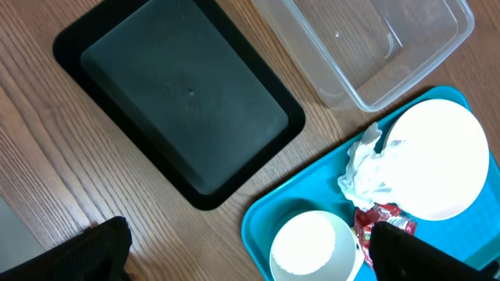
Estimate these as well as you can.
[INFO] side shift to align with the black tray located at 158,119: 123 millimetres left.
[INFO] gripper advance to level with the black tray located at 158,119: 246 millimetres.
